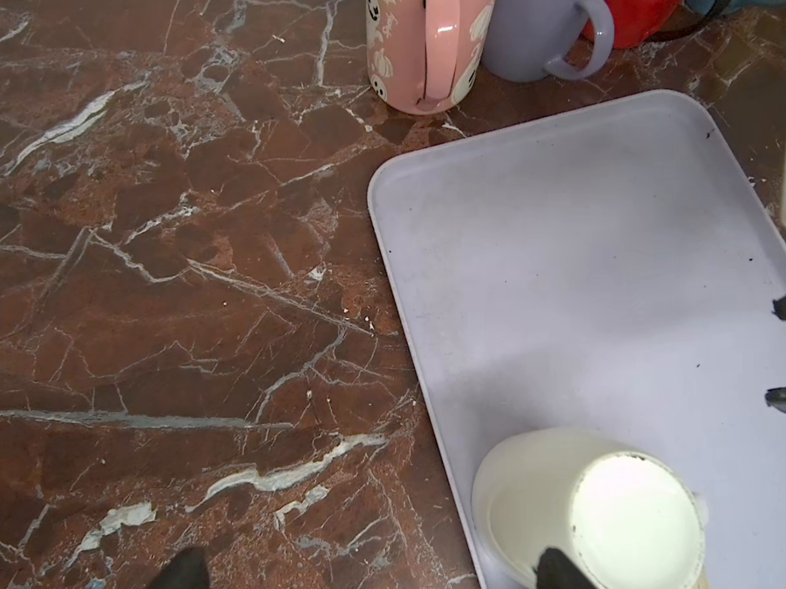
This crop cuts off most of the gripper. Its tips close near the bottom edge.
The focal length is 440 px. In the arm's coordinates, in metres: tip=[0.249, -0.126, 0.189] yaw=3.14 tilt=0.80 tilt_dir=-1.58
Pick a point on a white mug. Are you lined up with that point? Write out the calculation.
White mug: pixel (571, 492)
Where the gripper would land if lowered vertically: (371, 521)
Gap right in the picture ≈ 0.078 m
Gap up in the picture ≈ 0.016 m
Picture right, in the arm's axes = (cos(yaw), sin(yaw)) = (cos(3.14), sin(3.14)) = (-1.000, 0.002)
Picture up, in the arm's axes = (-sin(yaw), cos(yaw)) = (-0.002, -1.000)
Move = gap right * picture right + gap up * picture up = 0.078 * (-1.000, 0.002) + 0.016 * (-0.002, -1.000) = (-0.078, -0.016) m
Goal = tip + move = (0.249, -0.126) + (-0.078, -0.016) = (0.171, -0.142) m
Length of the move = sqrt((-0.078)^2 + (-0.016)^2) = 0.080 m
Lined up (within 0.02 m)? 0.080 >= 0.02, so no
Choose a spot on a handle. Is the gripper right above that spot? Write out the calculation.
Handle: pixel (592, 6)
Where the gripper would land if lowered vertically: (371, 521)
Gap right in the picture ≈ 0.145 m
Gap up in the picture ≈ 0.290 m
Picture right, in the arm's axes = (cos(yaw), sin(yaw)) = (cos(3.14), sin(3.14)) = (-1.000, 0.002)
Picture up, in the arm's axes = (-sin(yaw), cos(yaw)) = (-0.002, -1.000)
Move = gap right * picture right + gap up * picture up = 0.145 * (-1.000, 0.002) + 0.290 * (-0.002, -1.000) = (-0.146, -0.290) m
Goal = tip + move = (0.249, -0.126) + (-0.146, -0.290) = (0.103, -0.416) m
Length of the move = sqrt((-0.146)^2 + (-0.290)^2) = 0.325 m
Lined up (within 0.02 m)? 0.325 >= 0.02, so no
